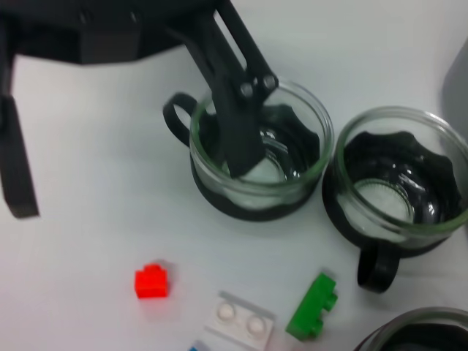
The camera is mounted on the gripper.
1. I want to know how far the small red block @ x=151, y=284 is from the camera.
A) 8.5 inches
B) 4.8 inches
A
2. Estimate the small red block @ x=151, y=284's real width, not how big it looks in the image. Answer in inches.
0.6 inches
